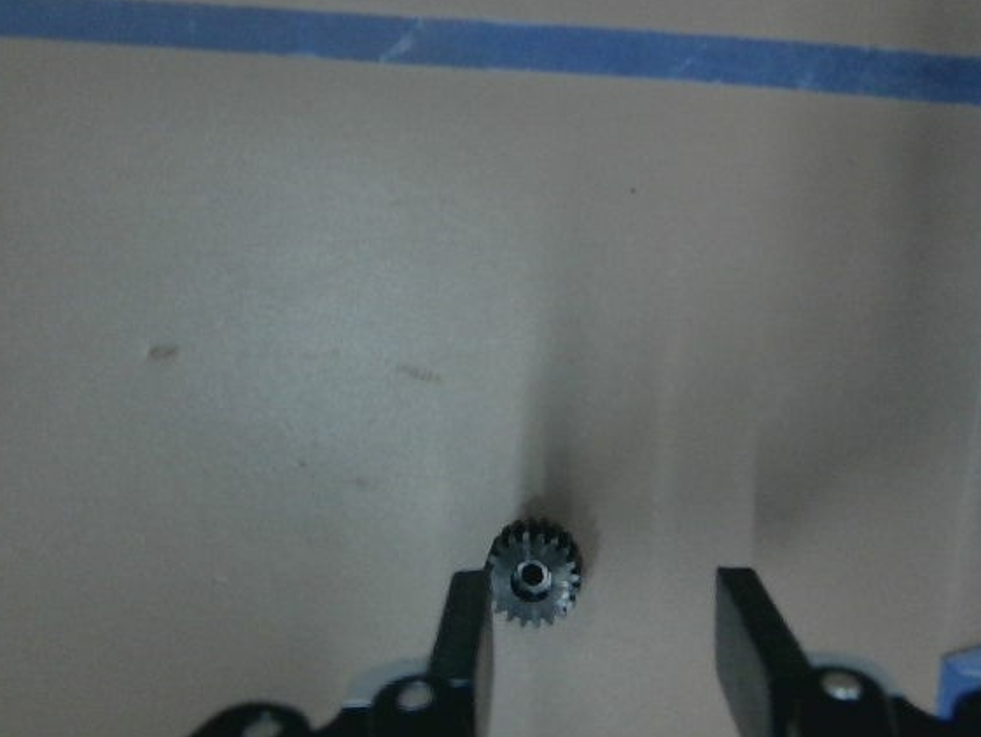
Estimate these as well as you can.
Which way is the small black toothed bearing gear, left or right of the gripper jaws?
left
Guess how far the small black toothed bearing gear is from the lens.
17.6 cm
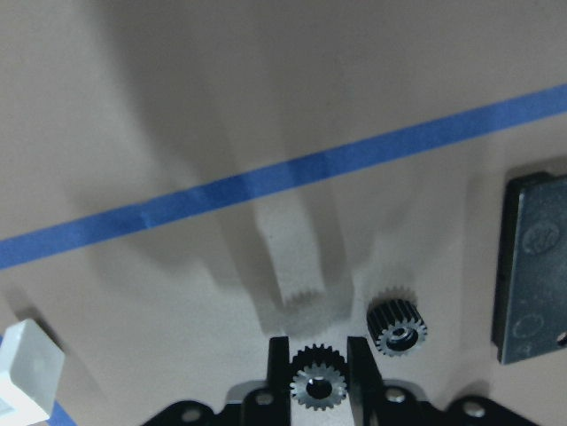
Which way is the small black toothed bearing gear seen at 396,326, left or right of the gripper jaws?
right
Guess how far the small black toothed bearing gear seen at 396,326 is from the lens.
15.7 cm
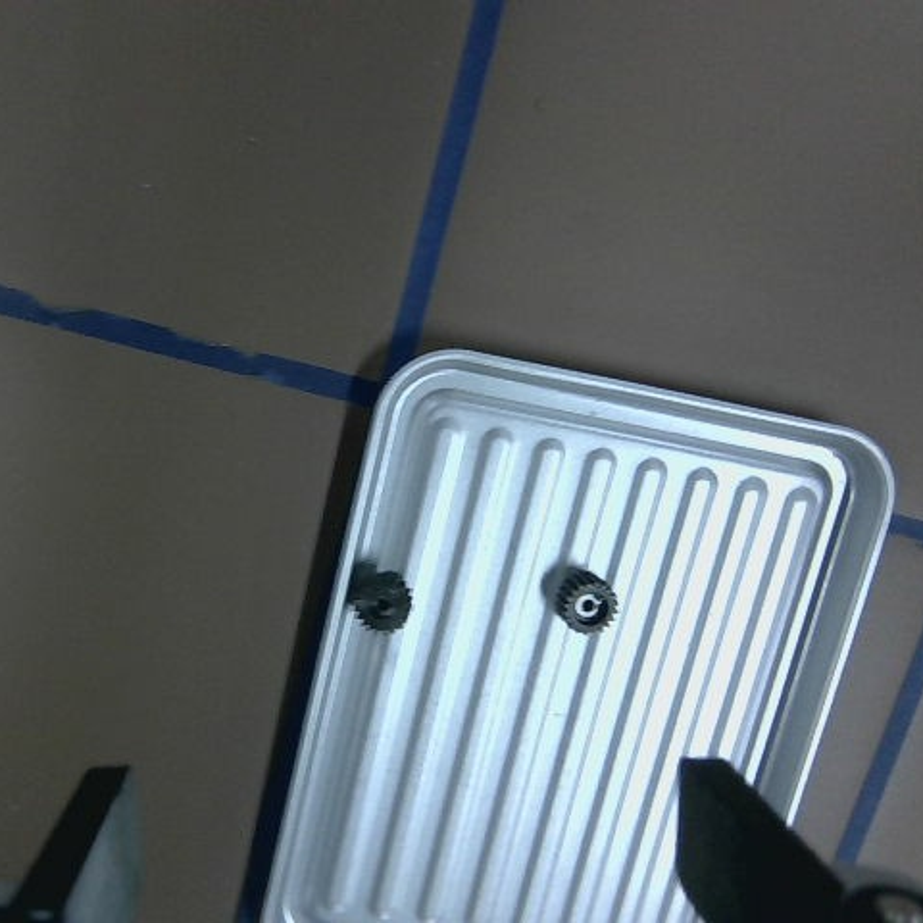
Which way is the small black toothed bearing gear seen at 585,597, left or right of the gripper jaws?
right
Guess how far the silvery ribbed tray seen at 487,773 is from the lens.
35.9 cm
